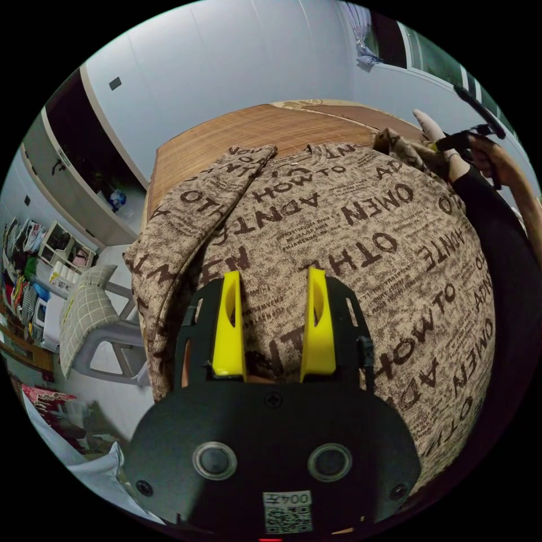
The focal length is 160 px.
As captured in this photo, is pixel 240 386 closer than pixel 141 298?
Yes

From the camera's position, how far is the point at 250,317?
17.3 cm

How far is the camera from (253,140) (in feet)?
1.337

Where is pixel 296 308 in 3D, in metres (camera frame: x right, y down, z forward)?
(0.025, 0.036, 0.173)

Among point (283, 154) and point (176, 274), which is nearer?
point (176, 274)

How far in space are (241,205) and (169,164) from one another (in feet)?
1.694

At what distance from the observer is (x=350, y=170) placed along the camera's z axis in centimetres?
27.1

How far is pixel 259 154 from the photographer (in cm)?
31.0

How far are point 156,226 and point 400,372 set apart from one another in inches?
14.26

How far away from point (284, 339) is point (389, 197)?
0.983 feet

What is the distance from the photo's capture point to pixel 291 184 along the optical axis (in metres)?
0.268

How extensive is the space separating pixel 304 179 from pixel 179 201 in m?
0.228

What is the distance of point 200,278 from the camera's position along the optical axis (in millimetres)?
199

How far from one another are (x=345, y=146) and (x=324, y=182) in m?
0.167

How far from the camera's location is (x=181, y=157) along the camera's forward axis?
45.7cm

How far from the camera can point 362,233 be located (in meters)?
0.206

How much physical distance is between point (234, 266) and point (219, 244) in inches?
1.89

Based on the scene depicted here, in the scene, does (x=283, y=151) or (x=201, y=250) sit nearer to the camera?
(x=201, y=250)

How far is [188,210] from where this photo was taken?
0.217m

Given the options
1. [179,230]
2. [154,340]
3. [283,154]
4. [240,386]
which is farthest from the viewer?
[283,154]

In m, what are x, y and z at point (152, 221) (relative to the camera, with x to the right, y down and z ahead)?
(-0.181, -0.080, 0.187)

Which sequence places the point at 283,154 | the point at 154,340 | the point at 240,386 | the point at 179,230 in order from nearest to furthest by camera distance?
the point at 240,386 → the point at 154,340 → the point at 179,230 → the point at 283,154

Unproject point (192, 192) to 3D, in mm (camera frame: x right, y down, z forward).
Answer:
(-145, -147, 238)
